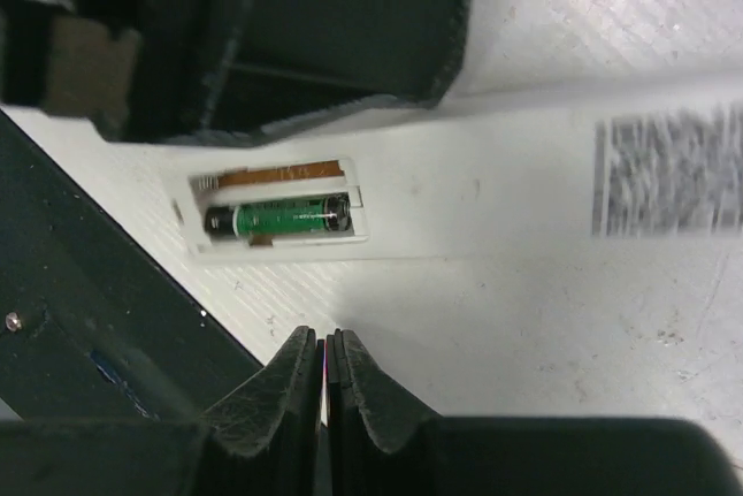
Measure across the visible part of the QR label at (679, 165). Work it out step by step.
True size ≈ 2.9 cm
Edge pixels: (677, 112), (682, 233)
Size in pixels = √((682 − 677)² + (233 − 112)²) = 121 px
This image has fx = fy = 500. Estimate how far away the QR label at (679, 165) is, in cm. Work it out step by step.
Depth = focal length × true size / size in pixels = 500 × 2.9 / 121 = 12.0 cm
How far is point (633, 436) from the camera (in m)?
0.033
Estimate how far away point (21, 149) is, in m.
0.190
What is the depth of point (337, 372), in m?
0.113
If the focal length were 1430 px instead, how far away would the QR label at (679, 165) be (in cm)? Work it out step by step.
Depth = focal length × true size / size in pixels = 1430 × 2.9 / 121 = 34.3 cm
